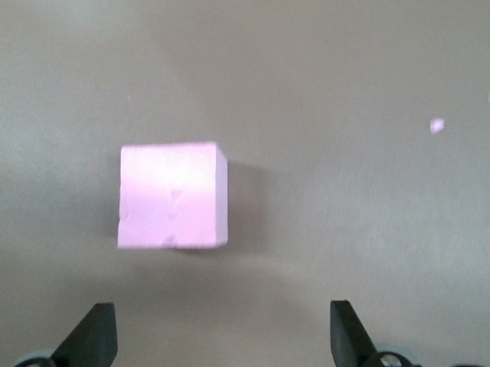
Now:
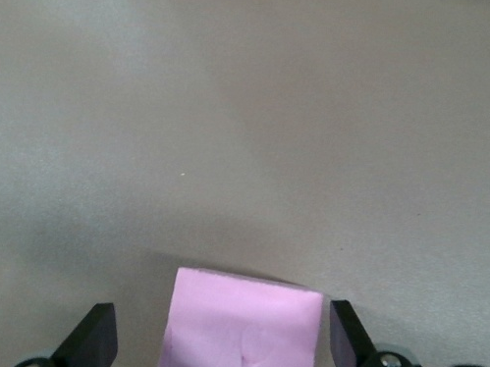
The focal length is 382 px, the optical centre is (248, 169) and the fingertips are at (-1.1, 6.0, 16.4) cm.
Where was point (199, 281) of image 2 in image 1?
[135, 153]
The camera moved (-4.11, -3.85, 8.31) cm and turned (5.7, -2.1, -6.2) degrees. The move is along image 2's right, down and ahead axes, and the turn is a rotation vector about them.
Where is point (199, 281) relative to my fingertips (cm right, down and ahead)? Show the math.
In image 1: (135, 153)
Lens distortion: small
Corrected for the turn = (135, 153) rotated by (-5.7, 2.1, 6.2) degrees = (150, 180)
Shift in y = 180 − 281 = -101 px
Pixels from centre = 180 − 169 = 11 px
Depth = (focal length × move down − pixels from centre × move ahead) ÷ shift = (382 × (-3.85) − 11 × 8.31) ÷ (-101) = (-1470.7 − 91.41) ÷ (-101) = -1562.11 ÷ (-101) = 15.5 cm
Right of the camera = (x − centre x) × depth ÷ focal length = (199 − 248) × 15.5 ÷ 382 = -2.0 cm
Down from the camera = (y − centre y) × depth ÷ focal length = (281 − 169) × 15.5 ÷ 382 = 4.5 cm
Offset = (right, down, depth) − fingertips = (-2.0, 4.5, 15.5) − (-1.1, 6.0, 16.4) = (-0.9, -1.5, -0.9) cm
Would the fingertips close on that exact spot? maybe
